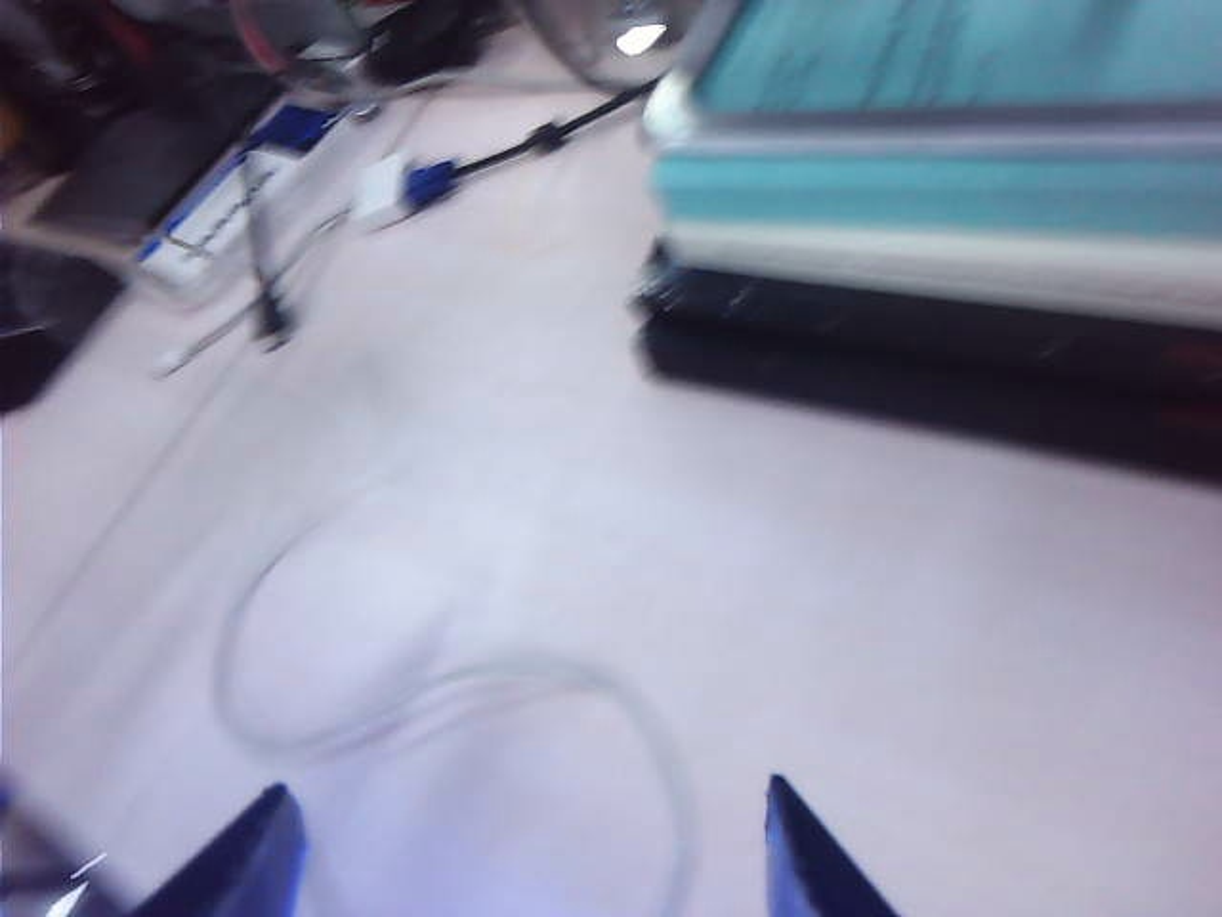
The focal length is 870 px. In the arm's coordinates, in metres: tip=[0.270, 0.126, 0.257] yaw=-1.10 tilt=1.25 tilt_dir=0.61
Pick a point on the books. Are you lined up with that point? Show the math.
Books: at (936, 251)
Where the gripper would land if lowered vertically: below the picture
Error right in the picture: about 0.069 m
Error up in the picture: about 0.234 m
Picture right, in the arm's axes = (cos(yaw), sin(yaw)) = (cos(-1.10), sin(-1.10)) = (0.454, -0.891)
Picture up, in the arm's axes = (-sin(yaw), cos(yaw)) = (0.891, 0.454)
Move = error right * picture right + error up * picture up = 0.069 * (0.454, -0.891) + 0.234 * (0.891, 0.454) = (0.240, 0.045) m
Target = tip + move = (0.270, 0.126) + (0.240, 0.045) = (0.510, 0.171) m
Distance to move = sqrt(0.240^2 + 0.045^2) = 0.244 m
Lined up (within 0.02 m)? 0.244 >= 0.02, so no
